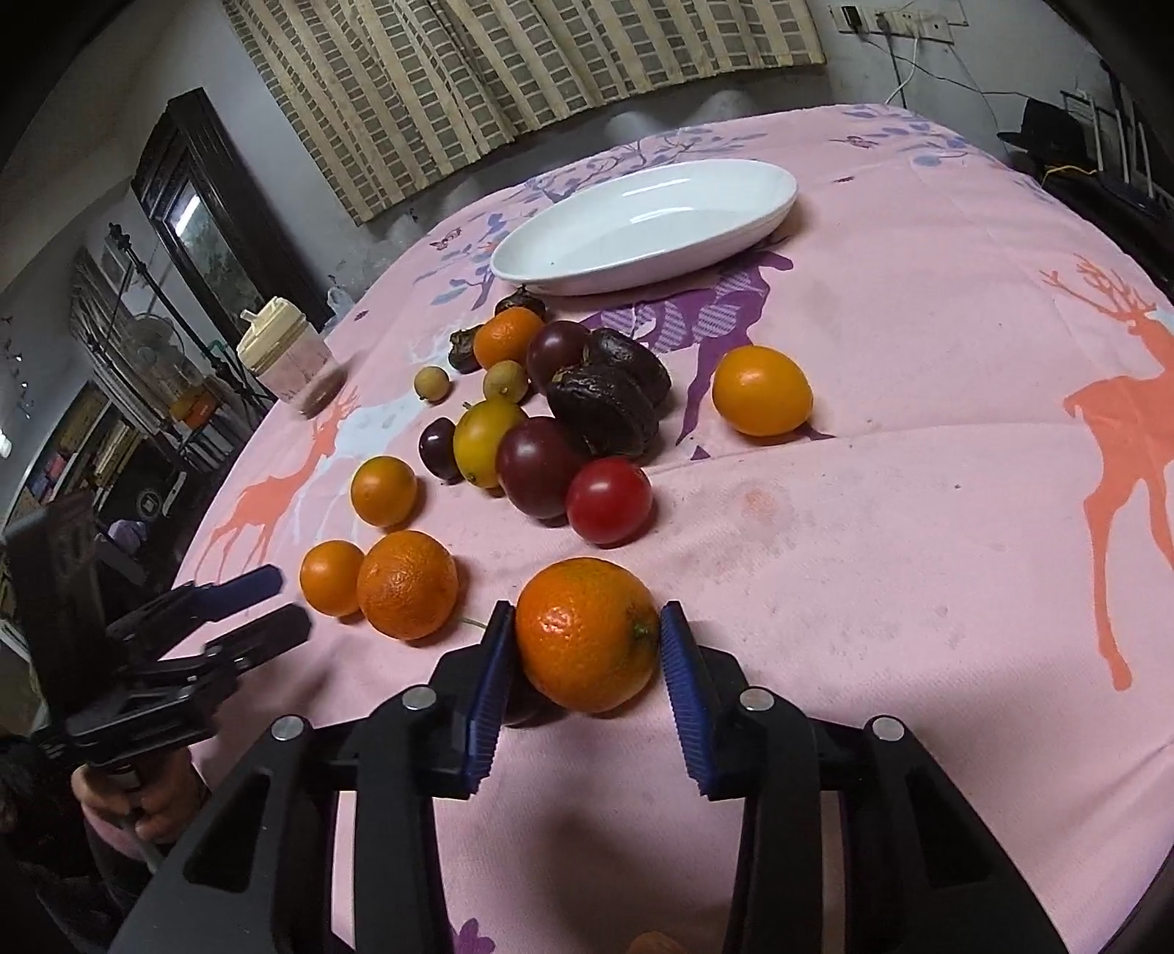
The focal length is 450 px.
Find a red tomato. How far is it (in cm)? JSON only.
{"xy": [610, 500], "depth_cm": 14.9}
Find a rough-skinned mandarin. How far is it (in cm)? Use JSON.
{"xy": [588, 635], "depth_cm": 10.5}
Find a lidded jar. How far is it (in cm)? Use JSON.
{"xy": [290, 360], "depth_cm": 35.8}
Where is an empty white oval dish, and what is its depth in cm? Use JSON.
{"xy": [646, 221], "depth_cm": 34.4}
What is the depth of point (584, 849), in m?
0.10
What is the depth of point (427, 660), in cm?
16.4
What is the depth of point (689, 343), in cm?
22.3
